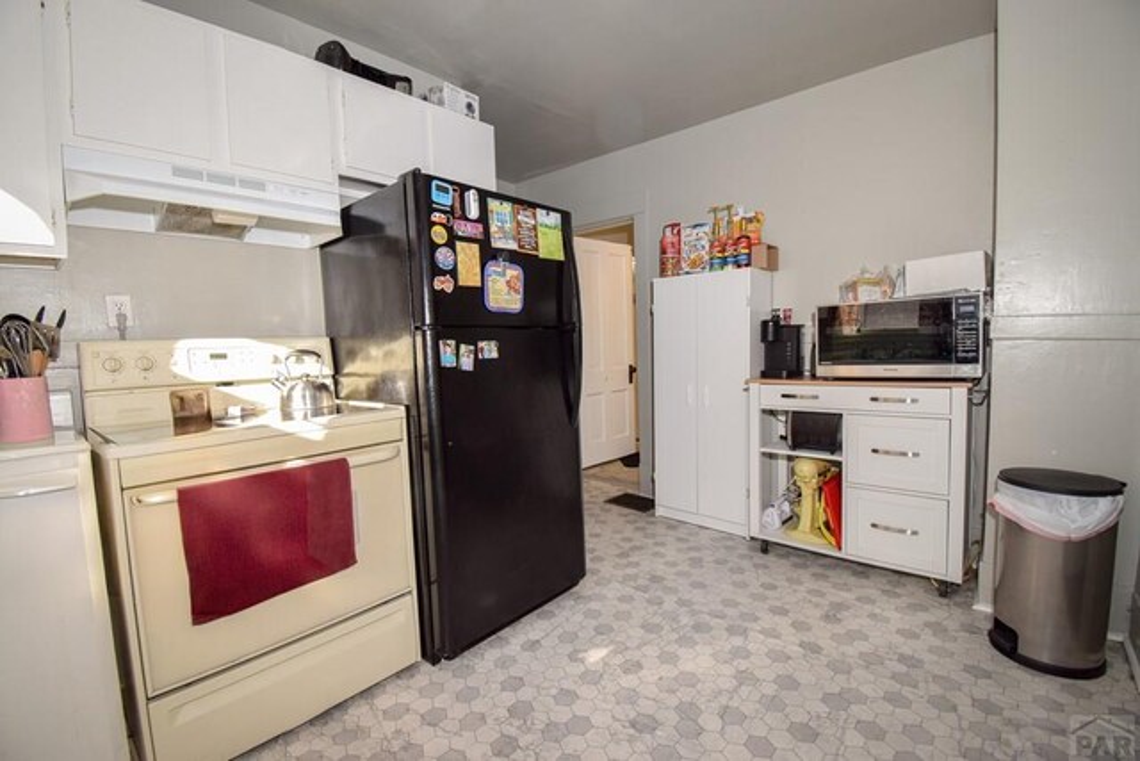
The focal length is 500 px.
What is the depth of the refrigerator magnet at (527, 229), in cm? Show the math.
Opposite edges: (525, 206), (527, 253)
Actual size ≈ 19.3 cm
Size in pixels = √((527 - 525)² + (253 - 206)²) = 47 px
Distance = focal length × actual size / size in pixels = 500 × 19.3 / 47 = 205.3 cm
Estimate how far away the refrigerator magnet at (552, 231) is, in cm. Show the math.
Opposite edges: (548, 210), (552, 260)
Actual size ≈ 21.4 cm
Size in pixels = √((552 - 548)² + (260 - 210)²) = 50 px
Distance = focal length × actual size / size in pixels = 500 × 21.4 / 50 = 214.0 cm
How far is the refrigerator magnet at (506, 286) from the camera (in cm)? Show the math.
Opposite edges: (500, 258), (500, 313)
Actual size ≈ 21.2 cm
Size in pixels = 313 - 258 = 55 px
Distance = focal length × actual size / size in pixels = 500 × 21.2 / 55 = 192.7 cm
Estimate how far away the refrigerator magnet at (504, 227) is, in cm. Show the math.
Opposite edges: (499, 199), (503, 249)
Actual size ≈ 19.4 cm
Size in pixels = √((503 - 499)² + (249 - 199)²) = 50 px
Distance = focal length × actual size / size in pixels = 500 × 19.4 / 50 = 194.0 cm
